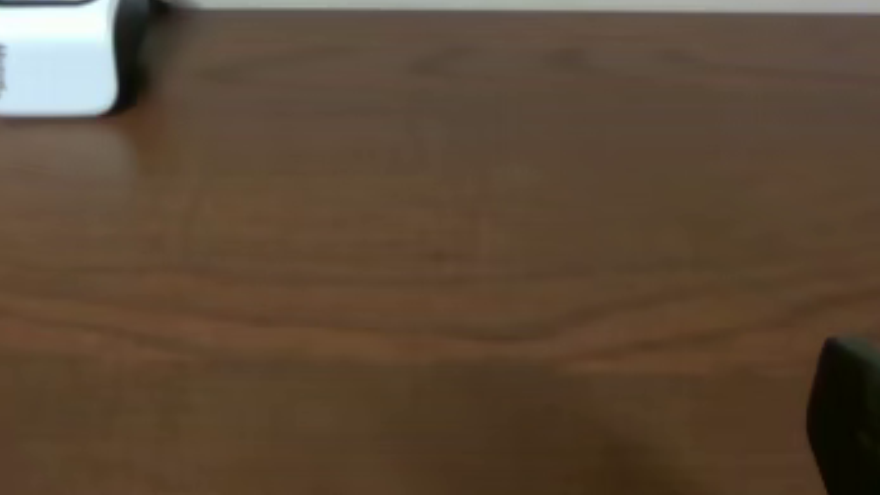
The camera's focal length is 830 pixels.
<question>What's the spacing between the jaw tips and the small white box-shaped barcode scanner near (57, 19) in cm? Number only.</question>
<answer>42.0</answer>
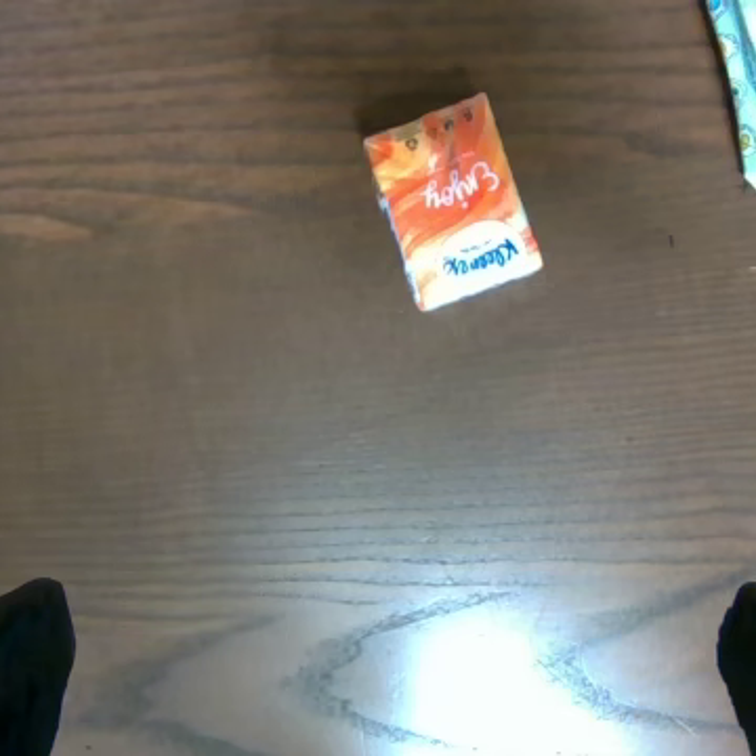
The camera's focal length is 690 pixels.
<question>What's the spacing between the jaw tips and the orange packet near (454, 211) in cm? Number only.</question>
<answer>20.4</answer>
